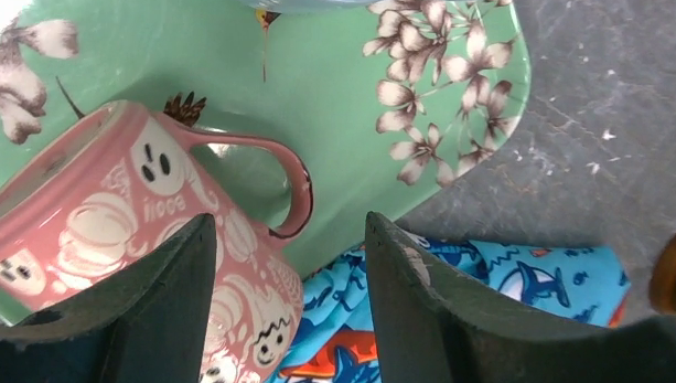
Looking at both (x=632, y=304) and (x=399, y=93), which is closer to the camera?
(x=399, y=93)

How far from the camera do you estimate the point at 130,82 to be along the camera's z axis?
0.212 m

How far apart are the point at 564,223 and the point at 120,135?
0.325m

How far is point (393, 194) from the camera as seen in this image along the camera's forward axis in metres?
0.290

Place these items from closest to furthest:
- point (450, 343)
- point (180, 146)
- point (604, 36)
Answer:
point (450, 343) < point (180, 146) < point (604, 36)

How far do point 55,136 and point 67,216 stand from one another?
0.085 metres

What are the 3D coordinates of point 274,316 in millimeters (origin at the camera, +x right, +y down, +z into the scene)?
(-27, 52, 201)

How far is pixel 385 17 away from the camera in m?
0.249

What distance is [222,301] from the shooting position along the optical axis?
181mm

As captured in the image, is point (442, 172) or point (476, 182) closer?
point (442, 172)

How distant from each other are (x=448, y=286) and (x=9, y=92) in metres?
0.204

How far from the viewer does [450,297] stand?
87 millimetres

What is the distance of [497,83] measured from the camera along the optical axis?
11.50 inches

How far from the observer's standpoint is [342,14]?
0.239 meters

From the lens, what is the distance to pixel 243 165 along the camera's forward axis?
9.86 inches

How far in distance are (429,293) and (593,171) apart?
0.322 meters

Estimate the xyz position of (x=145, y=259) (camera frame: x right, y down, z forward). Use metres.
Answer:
(-0.043, 0.015, 0.103)

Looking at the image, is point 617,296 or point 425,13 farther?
point 617,296

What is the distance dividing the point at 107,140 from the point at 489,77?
222 millimetres

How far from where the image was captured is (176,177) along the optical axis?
0.172m

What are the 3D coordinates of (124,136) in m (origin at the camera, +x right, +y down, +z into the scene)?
(-0.074, -0.019, 0.157)

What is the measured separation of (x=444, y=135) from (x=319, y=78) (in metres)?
0.090

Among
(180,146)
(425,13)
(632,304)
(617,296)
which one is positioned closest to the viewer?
(180,146)
